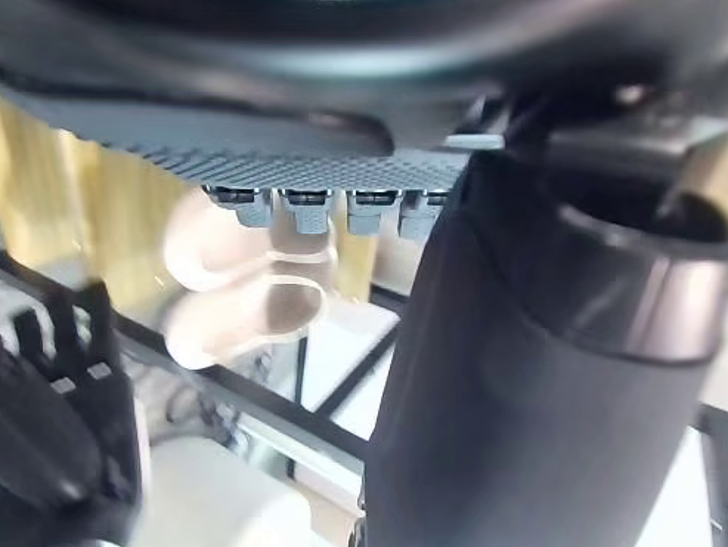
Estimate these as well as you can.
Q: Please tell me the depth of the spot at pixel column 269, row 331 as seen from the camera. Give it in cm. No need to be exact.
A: 47
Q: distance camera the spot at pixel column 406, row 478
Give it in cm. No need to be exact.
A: 6
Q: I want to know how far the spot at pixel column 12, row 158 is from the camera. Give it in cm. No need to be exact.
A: 52
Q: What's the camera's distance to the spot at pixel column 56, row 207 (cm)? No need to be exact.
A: 57
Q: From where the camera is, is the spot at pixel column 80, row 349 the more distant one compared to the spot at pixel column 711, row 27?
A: yes
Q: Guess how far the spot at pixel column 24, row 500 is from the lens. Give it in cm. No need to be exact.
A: 19
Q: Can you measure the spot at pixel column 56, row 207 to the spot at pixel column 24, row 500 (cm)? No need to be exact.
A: 49
